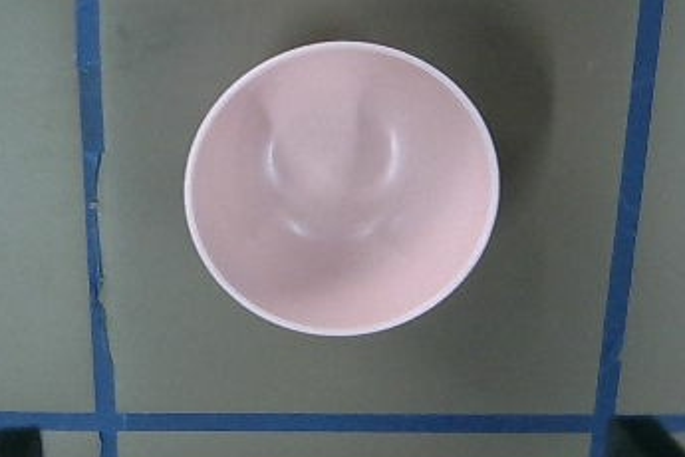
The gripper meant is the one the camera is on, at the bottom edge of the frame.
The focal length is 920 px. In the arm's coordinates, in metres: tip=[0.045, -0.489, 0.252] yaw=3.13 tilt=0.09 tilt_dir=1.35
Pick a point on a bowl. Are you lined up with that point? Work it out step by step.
Bowl: pixel (340, 173)
Spot straight below the gripper: (293, 138)
Error right in the picture ≈ 0.020 m
Error up in the picture ≈ -0.016 m
Picture right, in the arm's axes = (cos(yaw), sin(yaw)) = (cos(3.13), sin(3.13)) = (-1.000, 0.012)
Picture up, in the arm's axes = (-sin(yaw), cos(yaw)) = (-0.012, -1.000)
Move = error right × picture right + error up × picture up = 0.020 × (-1.000, 0.012) + (-0.016) × (-0.012, -1.000) = (-0.020, 0.016) m
New position = tip + move = (0.045, -0.489) + (-0.020, 0.016) = (0.025, -0.473) m
Length of the move = √((-0.020)² + 0.016²) = 0.026 m
Lined up (within 0.02 m)? 0.026 ≥ 0.02, so no
